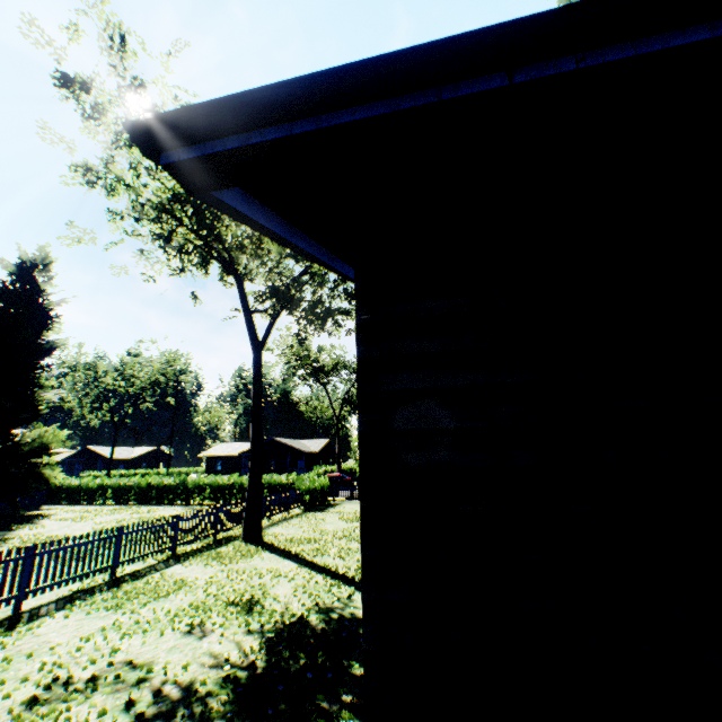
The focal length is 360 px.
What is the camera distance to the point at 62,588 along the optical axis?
9.74 m

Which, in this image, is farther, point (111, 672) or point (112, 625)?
point (112, 625)

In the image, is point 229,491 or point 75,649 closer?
point 75,649

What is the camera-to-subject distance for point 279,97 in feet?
4.33

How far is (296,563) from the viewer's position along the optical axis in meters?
11.5

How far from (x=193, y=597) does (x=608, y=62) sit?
11338 mm

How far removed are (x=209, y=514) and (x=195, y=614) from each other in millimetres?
7971

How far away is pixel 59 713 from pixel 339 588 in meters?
5.68

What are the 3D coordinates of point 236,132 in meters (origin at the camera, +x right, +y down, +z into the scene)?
(-0.49, -0.90, 1.42)

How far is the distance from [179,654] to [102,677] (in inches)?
43.2

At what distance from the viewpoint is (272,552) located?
42.7ft

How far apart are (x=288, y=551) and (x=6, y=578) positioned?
7.50m

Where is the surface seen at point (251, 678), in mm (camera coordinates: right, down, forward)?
(-1666, 4811, 5469)

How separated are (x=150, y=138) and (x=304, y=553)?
13729 mm

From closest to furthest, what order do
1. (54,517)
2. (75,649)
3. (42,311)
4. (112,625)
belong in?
1. (75,649)
2. (112,625)
3. (54,517)
4. (42,311)

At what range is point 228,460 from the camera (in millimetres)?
61719

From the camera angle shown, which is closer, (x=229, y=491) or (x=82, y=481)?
(x=229, y=491)

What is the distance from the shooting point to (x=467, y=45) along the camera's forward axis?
1.17 metres

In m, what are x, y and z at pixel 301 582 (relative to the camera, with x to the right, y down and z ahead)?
(-1.59, 5.96, 9.70)

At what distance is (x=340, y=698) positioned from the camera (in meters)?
4.91

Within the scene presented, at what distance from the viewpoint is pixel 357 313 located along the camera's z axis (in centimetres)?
247

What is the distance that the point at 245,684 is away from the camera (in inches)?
207

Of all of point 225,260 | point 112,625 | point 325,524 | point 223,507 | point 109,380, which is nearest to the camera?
point 112,625
